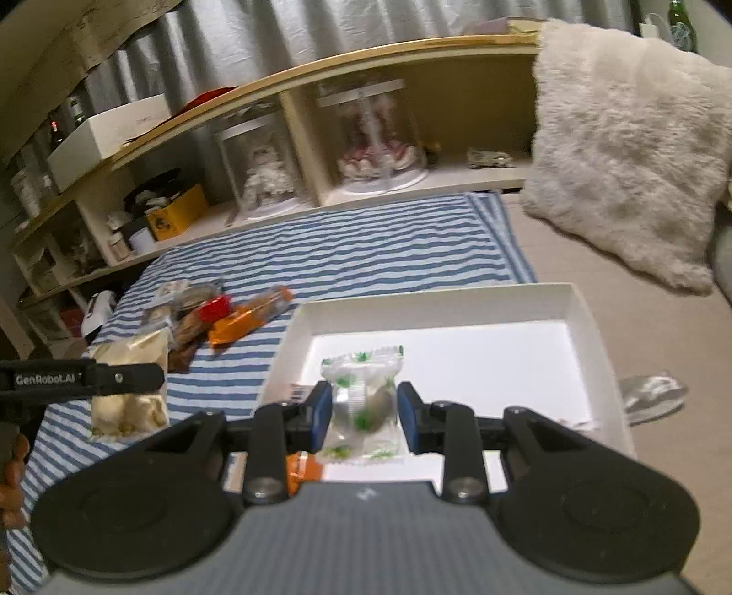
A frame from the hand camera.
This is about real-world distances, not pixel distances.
What is the Euclidean distance between the spot at pixel 522,430 and the spot at pixel 282,74? Answer: 631mm
Camera-to-spot at pixel 282,74 range? Answer: 482mm
Give me the range from the camera to the spot at pixel 359,118. Answer: 591mm
The spot at pixel 583,105 to the spot at pixel 359,118, how far? Answer: 414mm
